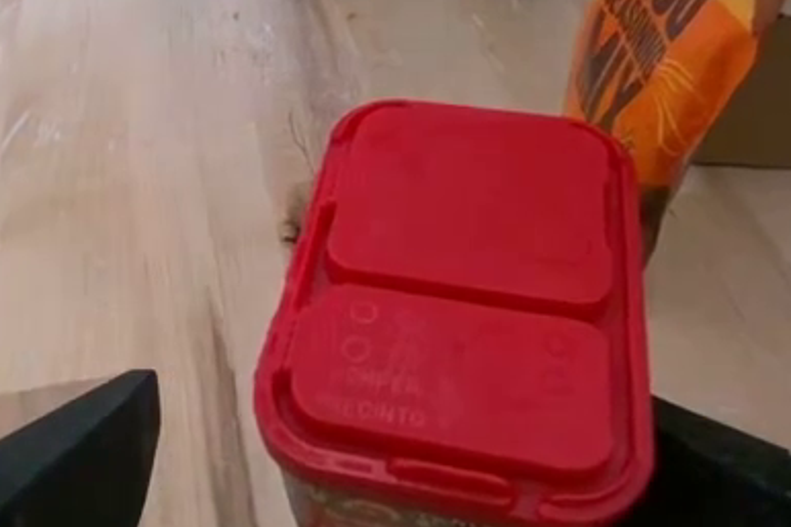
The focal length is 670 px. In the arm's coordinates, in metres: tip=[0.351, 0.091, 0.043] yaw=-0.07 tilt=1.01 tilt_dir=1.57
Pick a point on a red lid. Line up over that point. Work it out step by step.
Red lid: pixel (453, 398)
Going straight down, the gripper lands at: (370, 409)
Error right in the image: about 0.009 m
Error up in the image: about -0.014 m
Image right, in the arm's axes = (cos(yaw), sin(yaw)) = (cos(-0.07), sin(-0.07)) = (0.998, -0.070)
Image up, in the arm's axes = (-sin(yaw), cos(yaw)) = (0.070, 0.998)
Move = error right * image right + error up * image up = 0.009 * (0.998, -0.070) + (-0.014) * (0.070, 0.998) = (0.008, -0.015) m
Goal = tip + move = (0.351, 0.091) + (0.008, -0.015) = (0.359, 0.076) m
Length of the move = sqrt(0.008^2 + (-0.015)^2) = 0.017 m
Lined up before moving (within 0.02 m)? 0.017 < 0.02, so yes
